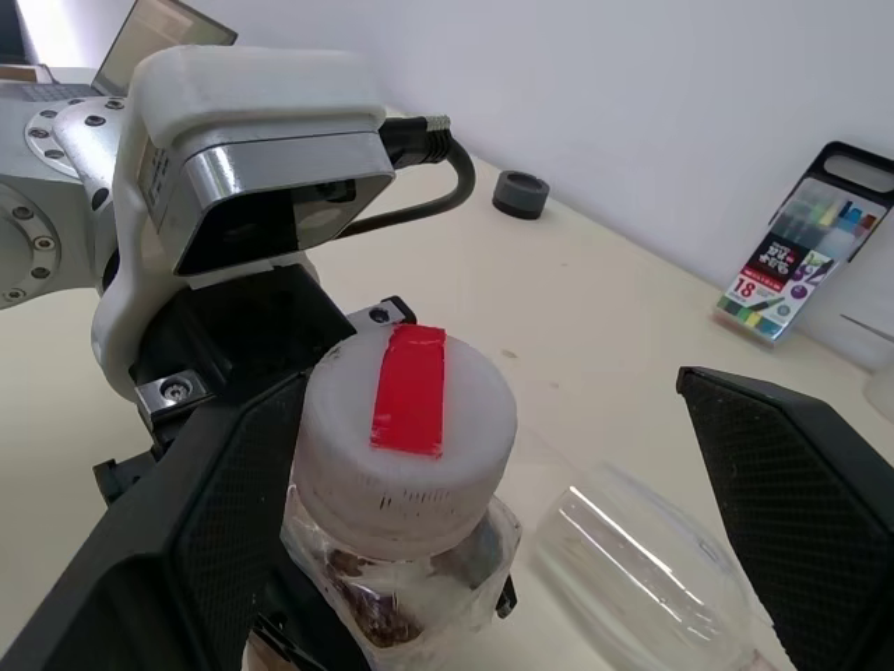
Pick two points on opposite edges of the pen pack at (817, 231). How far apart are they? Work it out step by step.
Physical span ~ 20.3 cm
Edge pixels: (745, 330), (873, 155)
Apparent span = sqrt((873 - 745)**2 + (330 - 155)**2) = 217 px
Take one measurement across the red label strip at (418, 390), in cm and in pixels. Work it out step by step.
Physical span ~ 1.2 cm
Edge pixels: (379, 387), (443, 393)
Apparent span = sqrt((443 - 379)**2 + (393 - 387)**2) = 64 px
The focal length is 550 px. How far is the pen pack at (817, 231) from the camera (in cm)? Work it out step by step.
Distance from the camera = focal length * physical span / apparent span = 550 * 20.3 / 217 = 51.5 cm
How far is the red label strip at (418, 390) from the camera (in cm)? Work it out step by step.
Distance from the camera = focal length * physical span / apparent span = 550 * 1.2 / 64 = 10.3 cm
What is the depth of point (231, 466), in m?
0.068
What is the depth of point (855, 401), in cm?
50.1
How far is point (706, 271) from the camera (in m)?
0.651
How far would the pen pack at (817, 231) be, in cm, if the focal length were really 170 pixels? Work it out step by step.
Distance from the camera = focal length * physical span / apparent span = 170 * 20.3 / 217 = 15.9 cm
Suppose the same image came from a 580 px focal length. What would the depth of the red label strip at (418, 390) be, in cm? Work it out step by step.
Distance from the camera = focal length * physical span / apparent span = 580 * 1.2 / 64 = 10.9 cm
